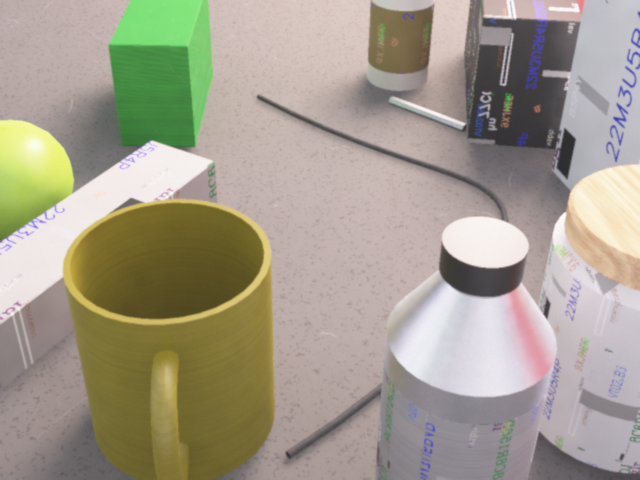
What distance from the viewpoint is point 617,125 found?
539mm

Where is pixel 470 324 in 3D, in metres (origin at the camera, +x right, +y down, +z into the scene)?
(0.053, 0.030, 0.312)

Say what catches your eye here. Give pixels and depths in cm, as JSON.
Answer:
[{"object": "bottle", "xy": [466, 364], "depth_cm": 31.2}]

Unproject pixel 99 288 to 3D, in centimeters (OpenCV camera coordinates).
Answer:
(-10.3, 2.3, 41.5)

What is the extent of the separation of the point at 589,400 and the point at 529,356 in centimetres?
8.9

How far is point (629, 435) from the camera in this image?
15.40 inches

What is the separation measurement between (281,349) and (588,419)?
16.3 centimetres

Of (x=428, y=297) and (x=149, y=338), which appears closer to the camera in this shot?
(x=428, y=297)

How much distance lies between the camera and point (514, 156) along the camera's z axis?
2.109 feet

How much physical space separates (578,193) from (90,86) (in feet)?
1.52

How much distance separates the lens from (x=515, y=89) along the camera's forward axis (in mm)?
627

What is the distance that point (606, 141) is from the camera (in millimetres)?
553

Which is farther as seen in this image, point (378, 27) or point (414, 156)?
point (378, 27)

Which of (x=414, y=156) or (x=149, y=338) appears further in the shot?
(x=414, y=156)

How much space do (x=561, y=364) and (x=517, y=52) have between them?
0.28 m

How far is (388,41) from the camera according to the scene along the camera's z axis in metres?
0.70

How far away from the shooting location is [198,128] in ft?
2.16

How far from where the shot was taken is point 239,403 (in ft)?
1.28
